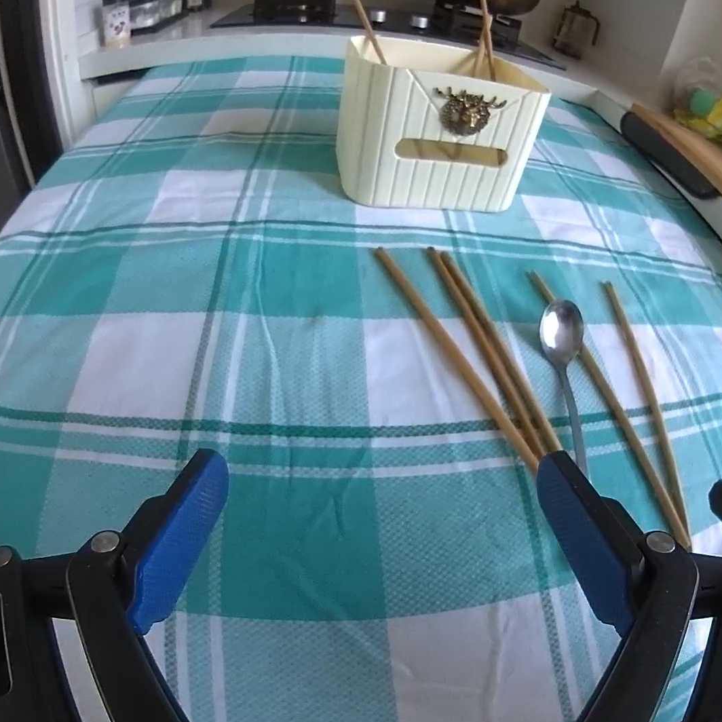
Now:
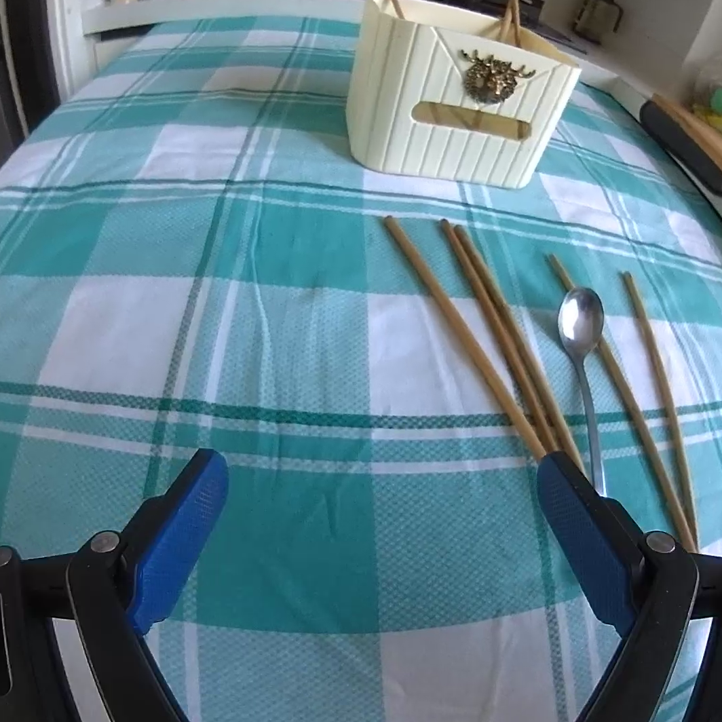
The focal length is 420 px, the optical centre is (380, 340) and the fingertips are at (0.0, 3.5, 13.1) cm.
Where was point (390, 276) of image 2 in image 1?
[383, 302]
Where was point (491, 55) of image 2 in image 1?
[464, 90]
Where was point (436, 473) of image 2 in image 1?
[431, 475]
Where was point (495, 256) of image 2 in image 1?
[479, 277]
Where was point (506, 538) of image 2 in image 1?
[499, 529]
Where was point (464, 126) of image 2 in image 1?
[445, 158]
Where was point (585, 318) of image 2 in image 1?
[566, 328]
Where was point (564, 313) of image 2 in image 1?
[545, 324]
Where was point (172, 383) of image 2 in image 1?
[192, 406]
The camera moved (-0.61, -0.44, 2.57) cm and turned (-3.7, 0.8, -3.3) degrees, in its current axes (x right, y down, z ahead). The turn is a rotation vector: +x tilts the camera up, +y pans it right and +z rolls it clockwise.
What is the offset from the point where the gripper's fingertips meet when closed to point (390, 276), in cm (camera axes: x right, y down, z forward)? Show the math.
Same point in image 1: (383, 302)
Lens distortion: small
Without the rotation = (383, 302) rotated by (3.7, -0.8, 3.3) degrees = (380, 275)
Parallax in x = 380 − 390 = -10 px
Pixels from centre = 380 − 380 = 0 px
Depth = (focal length × move right − pixels from centre × move ahead) / parallax = (420 × (-0.61) − 0 × 2.57) / (-10) = (-256.2 − 0) / (-10) = -256.2 / (-10) = 25.6 cm
Right of the camera = (x − centre x) × depth / focal length = (390 − 380) × 25.6 / 420 = 0.6 cm
Down from the camera = (y − centre y) × depth / focal length = (276 − 340) × 25.6 / 420 = -3.9 cm
Offset = (right, down, depth) − fingertips = (0.6, -3.9, 25.6) − (0.0, 3.5, 13.1) = (0.6, -7.4, 12.5) cm
Between the fingers? no
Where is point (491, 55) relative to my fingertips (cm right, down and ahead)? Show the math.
Same point in image 1: (464, 90)
Lens distortion: too large to triangulate
Depth by eye ≈ 22.8 cm
Right of the camera ≈ 7.5 cm
Down from the camera ≈ -19.2 cm
Offset = (right, down, depth) − fingertips = (7.5, -19.2, 22.8) − (0.0, 3.5, 13.1) = (7.5, -22.7, 9.7) cm
Between the fingers? no
